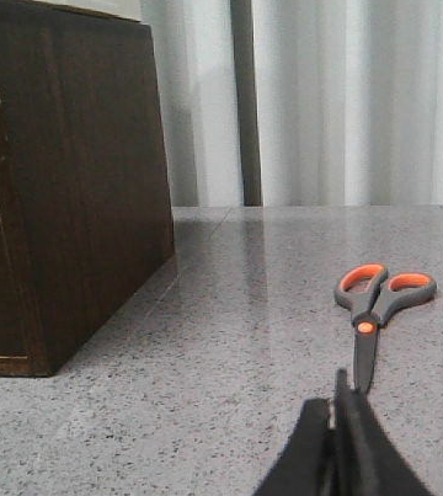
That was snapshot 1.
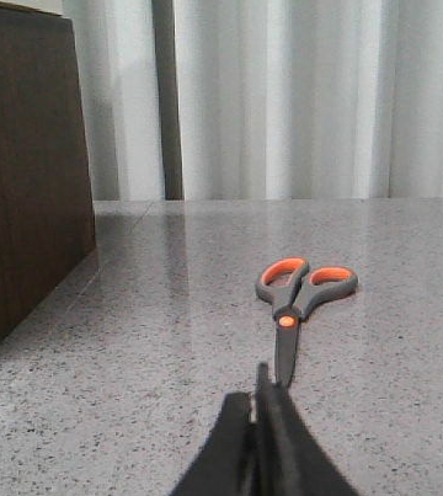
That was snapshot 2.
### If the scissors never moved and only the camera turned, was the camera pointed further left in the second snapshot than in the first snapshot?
No.

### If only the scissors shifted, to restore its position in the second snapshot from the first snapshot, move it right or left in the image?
Left.

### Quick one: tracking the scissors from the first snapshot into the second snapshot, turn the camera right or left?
Left.

